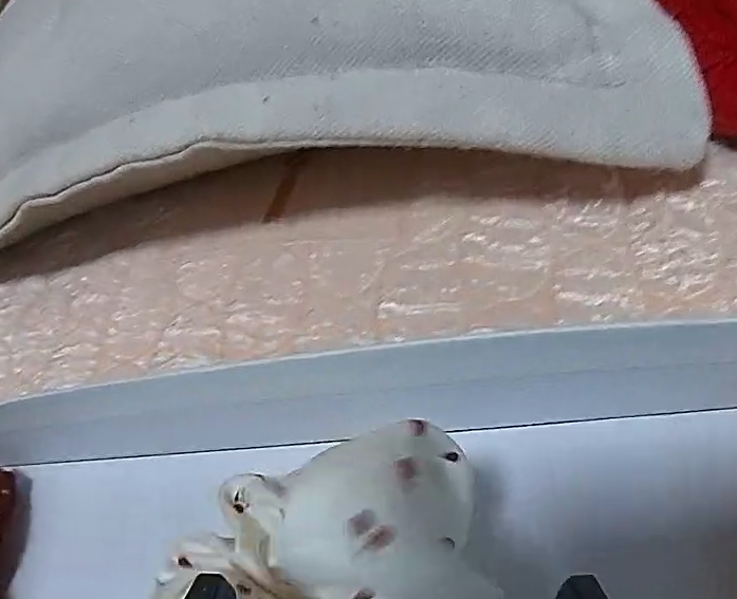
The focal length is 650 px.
Compute the depth of pixel 310,314 in camera coordinates. -> 21.4 cm
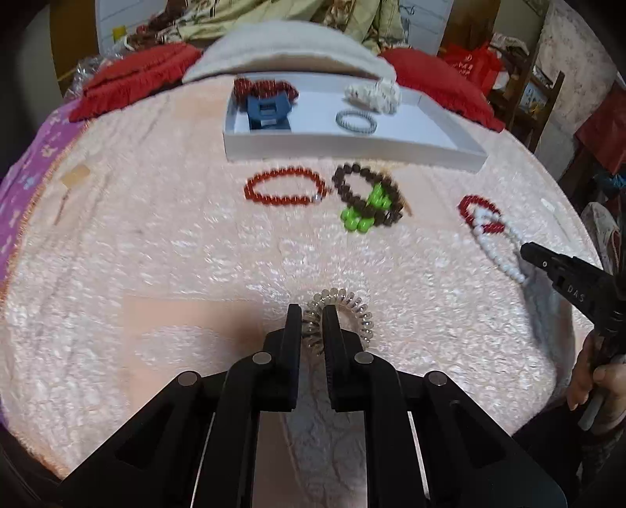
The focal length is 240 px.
Compute the depth of pixel 484,146 in camera coordinates. -> 34.0 cm
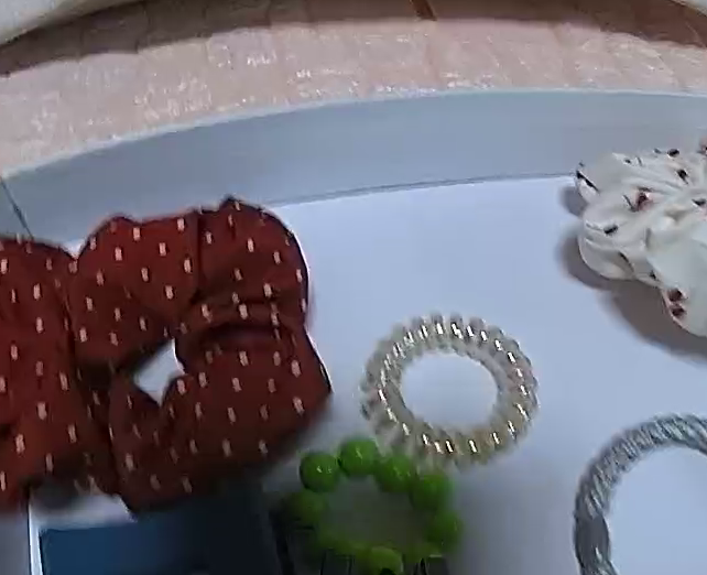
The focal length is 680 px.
Compute the depth of pixel 452,36 in camera coordinates. -> 26.6 cm
